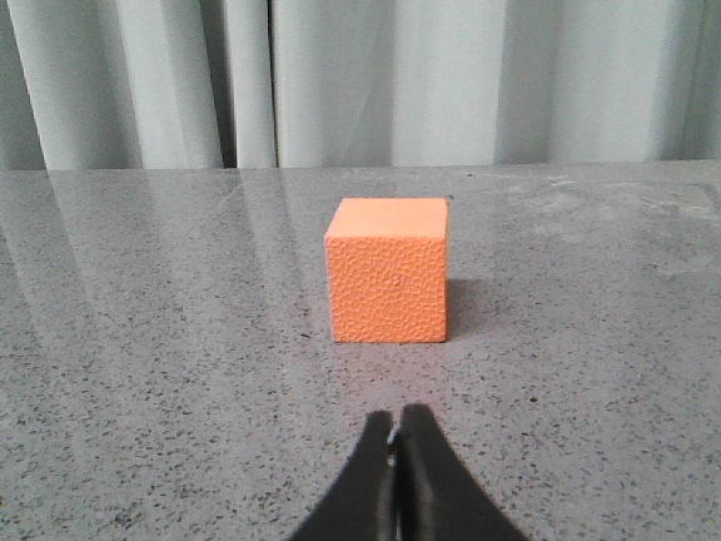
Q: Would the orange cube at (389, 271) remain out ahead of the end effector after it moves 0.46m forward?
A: no
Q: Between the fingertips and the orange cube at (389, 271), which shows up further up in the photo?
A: the orange cube at (389, 271)
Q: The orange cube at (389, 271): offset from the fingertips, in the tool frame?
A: 0.008m left, 0.029m down, 0.189m forward
